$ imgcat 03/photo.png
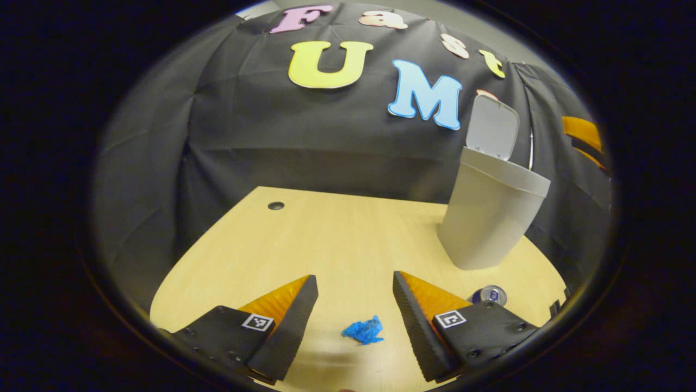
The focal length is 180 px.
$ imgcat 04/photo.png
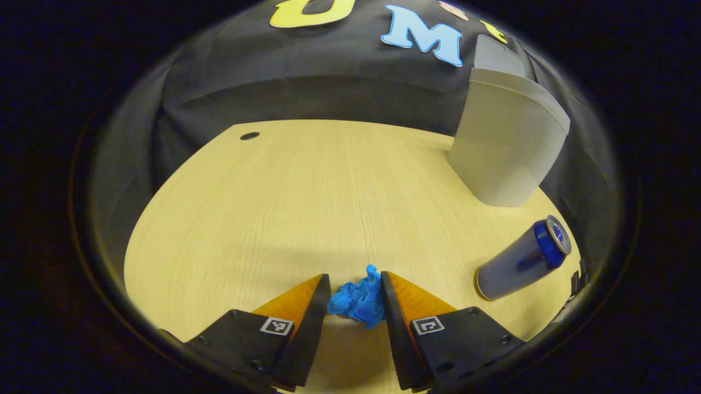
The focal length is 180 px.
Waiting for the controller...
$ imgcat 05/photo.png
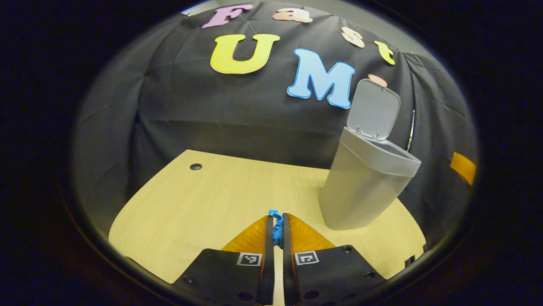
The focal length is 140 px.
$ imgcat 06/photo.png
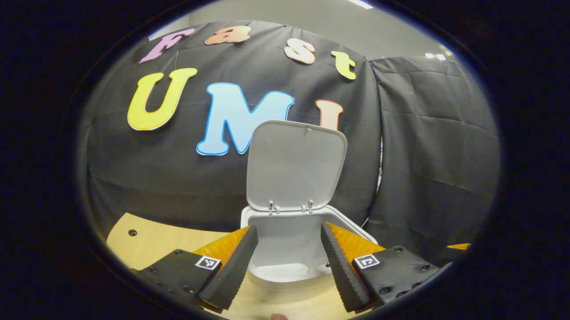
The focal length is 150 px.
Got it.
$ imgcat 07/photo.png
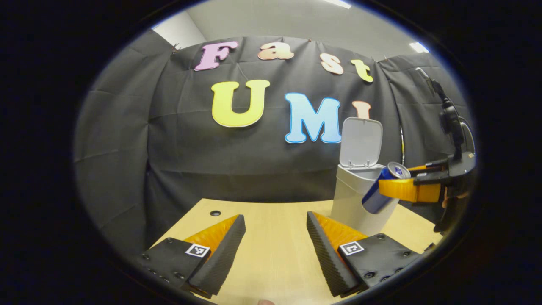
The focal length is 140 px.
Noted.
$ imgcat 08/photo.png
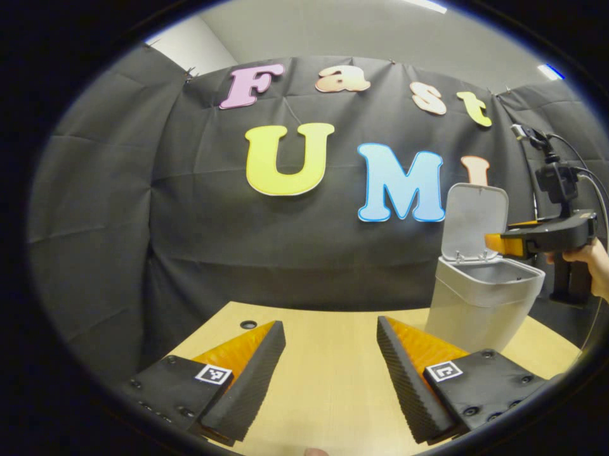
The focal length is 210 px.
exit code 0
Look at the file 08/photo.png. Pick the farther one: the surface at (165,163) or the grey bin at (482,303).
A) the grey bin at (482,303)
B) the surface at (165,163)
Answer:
B
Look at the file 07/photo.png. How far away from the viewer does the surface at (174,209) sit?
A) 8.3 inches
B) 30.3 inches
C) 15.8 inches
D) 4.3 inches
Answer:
B
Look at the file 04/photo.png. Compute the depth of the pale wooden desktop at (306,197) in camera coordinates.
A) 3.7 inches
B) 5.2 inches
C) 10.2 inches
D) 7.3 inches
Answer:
C
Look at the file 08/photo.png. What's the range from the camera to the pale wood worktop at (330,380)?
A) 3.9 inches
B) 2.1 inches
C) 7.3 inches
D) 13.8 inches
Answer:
D
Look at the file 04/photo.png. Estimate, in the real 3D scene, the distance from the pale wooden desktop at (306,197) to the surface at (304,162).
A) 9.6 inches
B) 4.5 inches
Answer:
B
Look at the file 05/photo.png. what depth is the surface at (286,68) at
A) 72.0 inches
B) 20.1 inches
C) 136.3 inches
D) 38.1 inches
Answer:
B
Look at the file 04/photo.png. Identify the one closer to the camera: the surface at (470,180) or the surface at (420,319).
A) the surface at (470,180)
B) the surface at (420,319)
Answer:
B
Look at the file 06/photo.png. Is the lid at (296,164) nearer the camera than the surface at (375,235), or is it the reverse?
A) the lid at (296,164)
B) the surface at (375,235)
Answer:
A
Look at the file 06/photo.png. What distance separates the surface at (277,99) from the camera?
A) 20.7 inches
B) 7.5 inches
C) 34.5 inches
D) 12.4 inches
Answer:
A
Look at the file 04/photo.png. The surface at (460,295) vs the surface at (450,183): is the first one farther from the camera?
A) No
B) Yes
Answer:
A
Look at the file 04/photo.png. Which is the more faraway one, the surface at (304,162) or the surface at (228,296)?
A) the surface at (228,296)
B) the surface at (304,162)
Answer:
B
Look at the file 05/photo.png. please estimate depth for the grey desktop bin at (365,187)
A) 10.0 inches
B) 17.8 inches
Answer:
A
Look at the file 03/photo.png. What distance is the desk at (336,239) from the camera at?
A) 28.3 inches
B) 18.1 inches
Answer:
B
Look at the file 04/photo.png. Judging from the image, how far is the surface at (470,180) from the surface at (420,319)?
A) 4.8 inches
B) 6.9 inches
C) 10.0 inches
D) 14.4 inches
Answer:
D
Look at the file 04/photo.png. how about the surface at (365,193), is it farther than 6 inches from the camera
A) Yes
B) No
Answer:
A
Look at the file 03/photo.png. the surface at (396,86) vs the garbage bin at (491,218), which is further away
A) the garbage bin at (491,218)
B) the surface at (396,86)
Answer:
B
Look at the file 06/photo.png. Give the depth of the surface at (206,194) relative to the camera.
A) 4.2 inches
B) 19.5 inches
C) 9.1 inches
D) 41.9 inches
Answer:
B
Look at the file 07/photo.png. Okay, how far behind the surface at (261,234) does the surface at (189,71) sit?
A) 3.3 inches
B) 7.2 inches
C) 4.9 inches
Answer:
B
